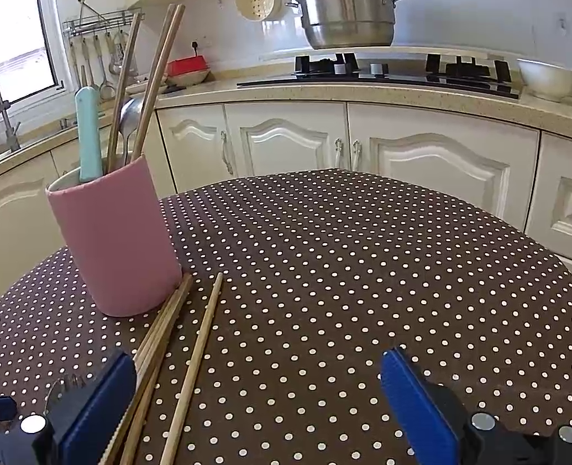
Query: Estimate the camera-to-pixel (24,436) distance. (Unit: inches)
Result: ~2.0 inches
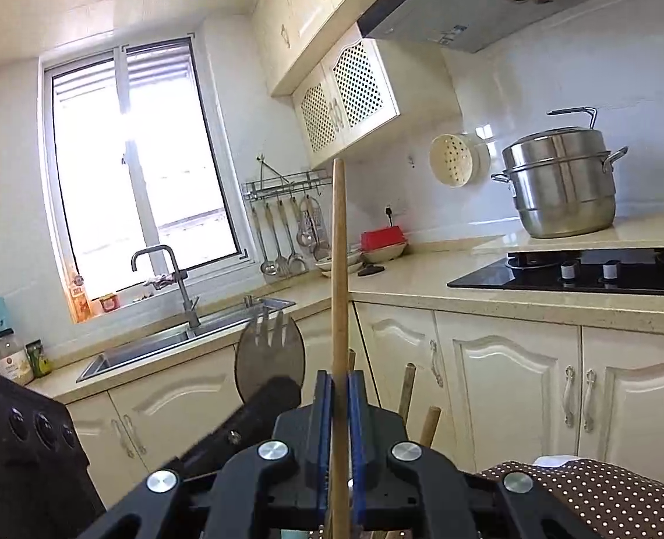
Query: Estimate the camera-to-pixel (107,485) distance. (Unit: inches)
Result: ~32.0 inches
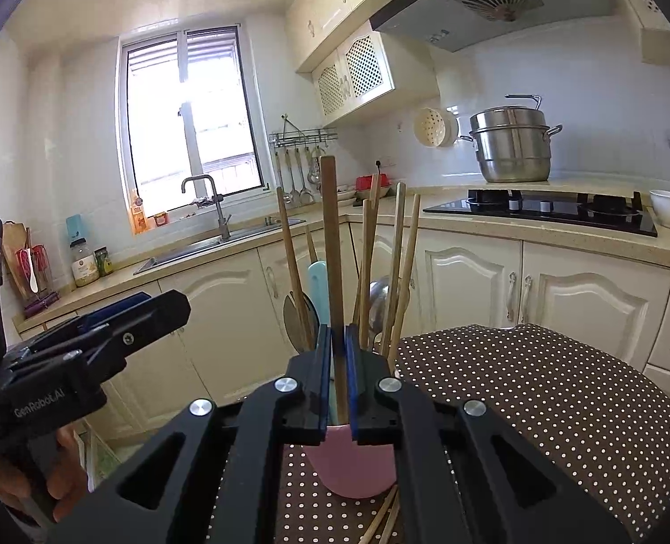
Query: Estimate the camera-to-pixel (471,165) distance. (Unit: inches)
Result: ~43.6 inches
